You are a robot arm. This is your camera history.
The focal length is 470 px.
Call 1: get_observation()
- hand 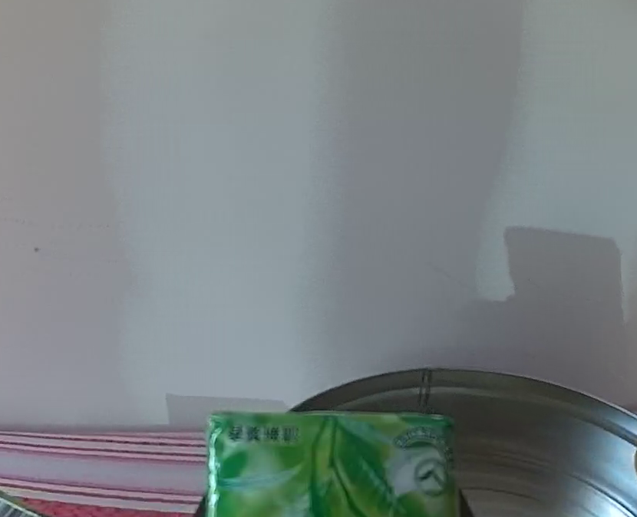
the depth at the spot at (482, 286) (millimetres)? 328
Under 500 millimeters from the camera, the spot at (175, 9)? yes
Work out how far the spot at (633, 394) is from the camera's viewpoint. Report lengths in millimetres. 364
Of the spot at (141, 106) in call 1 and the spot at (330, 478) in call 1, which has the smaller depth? spot at (330, 478) in call 1
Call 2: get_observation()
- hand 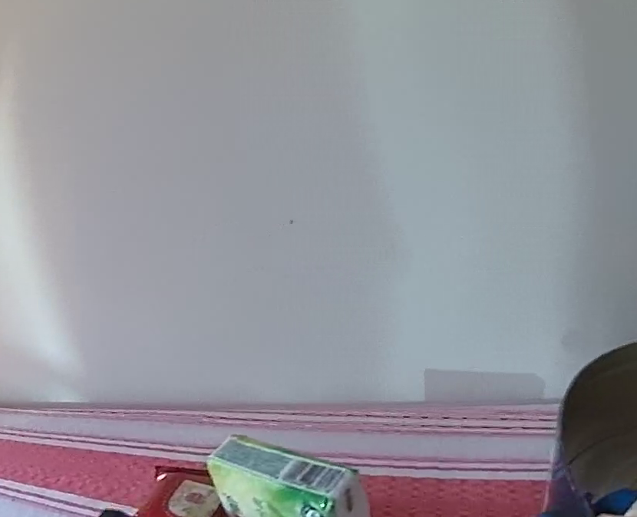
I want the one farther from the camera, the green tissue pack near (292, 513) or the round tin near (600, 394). round tin
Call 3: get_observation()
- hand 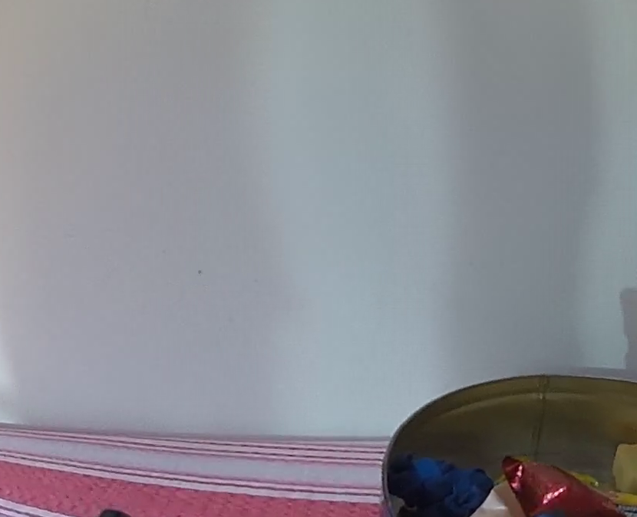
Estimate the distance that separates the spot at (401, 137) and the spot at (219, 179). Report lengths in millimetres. 128
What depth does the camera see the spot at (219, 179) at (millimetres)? 330
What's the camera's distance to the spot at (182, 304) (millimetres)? 344
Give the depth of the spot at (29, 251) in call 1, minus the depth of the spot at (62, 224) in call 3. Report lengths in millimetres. -48
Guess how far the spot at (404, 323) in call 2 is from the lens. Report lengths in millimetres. 322
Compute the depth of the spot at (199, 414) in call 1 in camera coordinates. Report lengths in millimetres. 339
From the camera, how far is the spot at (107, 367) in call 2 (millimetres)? 389
